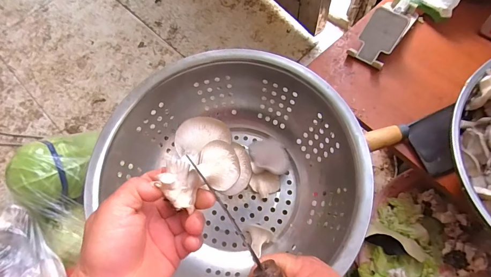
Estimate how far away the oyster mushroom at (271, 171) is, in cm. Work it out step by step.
Edge pixels: (266, 138), (266, 197)
Actual span ≈ 9.5 cm
Apparent span = 197 - 138 = 59 px
Focal length ≈ 310 px
Distance = focal length · actual span / apparent span = 310 · 9.5 / 59 = 49.9 cm
